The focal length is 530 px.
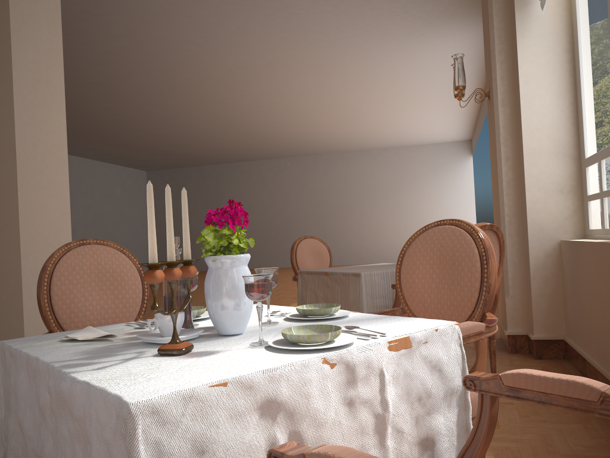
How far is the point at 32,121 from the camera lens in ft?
15.8

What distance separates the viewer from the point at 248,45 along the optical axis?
828 cm

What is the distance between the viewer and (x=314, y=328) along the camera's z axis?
1.07 metres

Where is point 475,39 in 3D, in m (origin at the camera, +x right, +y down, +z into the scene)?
(2.75, -3.16, 8.54)

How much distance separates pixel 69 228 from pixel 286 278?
8203mm

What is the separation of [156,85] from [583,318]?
8925 millimetres

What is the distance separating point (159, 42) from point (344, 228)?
38.2 ft

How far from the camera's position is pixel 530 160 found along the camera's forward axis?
3.59 m

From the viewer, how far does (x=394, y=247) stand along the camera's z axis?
720 inches

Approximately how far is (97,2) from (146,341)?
6.71m

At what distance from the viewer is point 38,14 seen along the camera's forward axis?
4.97 meters

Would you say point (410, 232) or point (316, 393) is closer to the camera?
point (316, 393)

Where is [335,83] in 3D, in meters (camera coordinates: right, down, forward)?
(0.60, -3.02, 10.54)

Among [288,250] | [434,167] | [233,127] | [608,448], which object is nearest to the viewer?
[608,448]

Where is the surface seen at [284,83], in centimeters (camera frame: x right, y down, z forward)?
(-40, -297, 1036)

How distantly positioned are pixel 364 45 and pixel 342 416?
8.35m

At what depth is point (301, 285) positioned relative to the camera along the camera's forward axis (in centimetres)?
378

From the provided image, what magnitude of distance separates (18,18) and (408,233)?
14868 mm

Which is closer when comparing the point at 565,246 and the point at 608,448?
the point at 608,448

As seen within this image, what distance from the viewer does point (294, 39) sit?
8.14 meters

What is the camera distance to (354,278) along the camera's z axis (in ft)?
10.5

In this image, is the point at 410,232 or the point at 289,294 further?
the point at 410,232

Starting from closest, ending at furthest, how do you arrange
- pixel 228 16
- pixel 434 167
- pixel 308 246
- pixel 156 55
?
1. pixel 308 246
2. pixel 228 16
3. pixel 156 55
4. pixel 434 167
